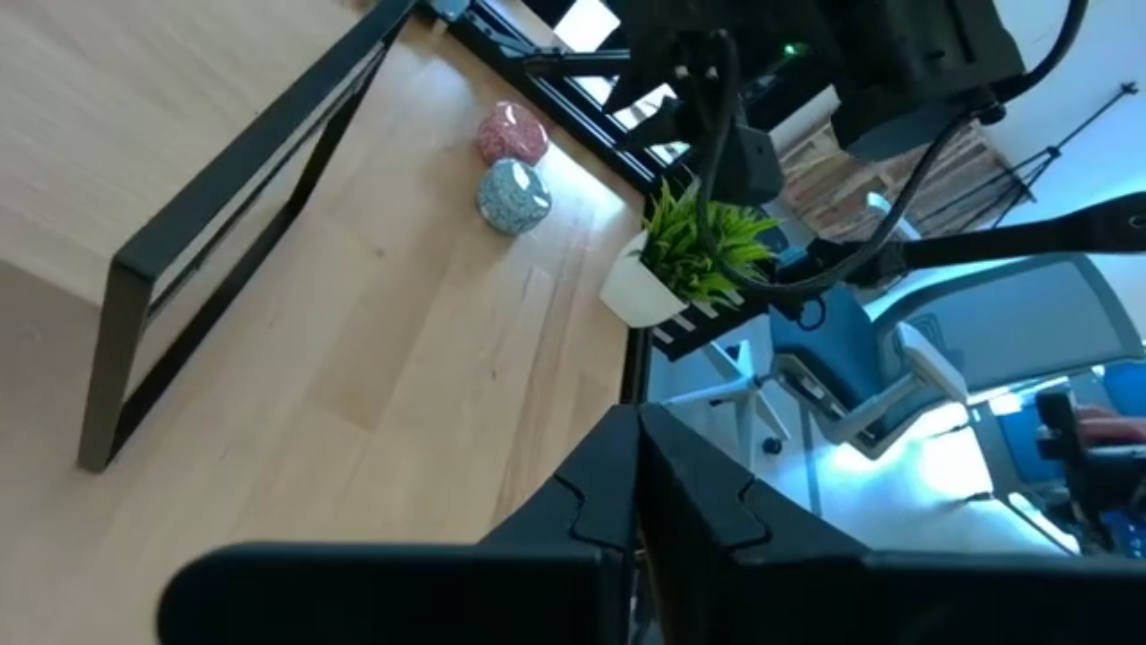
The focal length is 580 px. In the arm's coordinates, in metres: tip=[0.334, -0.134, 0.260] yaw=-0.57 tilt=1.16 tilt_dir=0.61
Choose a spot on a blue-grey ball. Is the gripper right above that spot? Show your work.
Blue-grey ball: pixel (514, 203)
Spot straight below the gripper: (225, 634)
Error right in the picture ≈ 0.099 m
Error up in the picture ≈ 0.332 m
Picture right, in the arm's axes = (cos(yaw), sin(yaw)) = (cos(-0.57), sin(-0.57)) = (0.842, -0.540)
Picture up, in the arm's axes = (-sin(yaw), cos(yaw)) = (0.540, 0.842)
Move = error right × picture right + error up × picture up = 0.099 × (0.842, -0.540) + 0.332 × (0.540, 0.842) = (0.263, 0.226) m
Target = tip + move = (0.334, -0.134) + (0.263, 0.226) = (0.597, 0.092) m
Distance to move = √(0.263² + 0.226²) = 0.347 m
Lined up (within 0.02 m)? 0.347 ≥ 0.02, so no
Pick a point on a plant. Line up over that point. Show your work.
Plant: pixel (674, 257)
Spot straight below the gripper: (225, 634)
Error right in the picture ≈ 0.223 m
Error up in the picture ≈ 0.302 m
Picture right, in the arm's axes = (cos(yaw), sin(yaw)) = (cos(-0.57), sin(-0.57)) = (0.842, -0.540)
Picture up, in the arm's axes = (-sin(yaw), cos(yaw)) = (0.540, 0.842)
Move = error right × picture right + error up × picture up = 0.223 × (0.842, -0.540) + 0.302 × (0.540, 0.842) = (0.351, 0.134) m
Target = tip + move = (0.334, -0.134) + (0.351, 0.134) = (0.685, 0.000) m
Distance to move = √(0.351² + 0.134²) = 0.376 m
Lined up to begin with (within 0.02 m)? 0.376 ≥ 0.02, so no
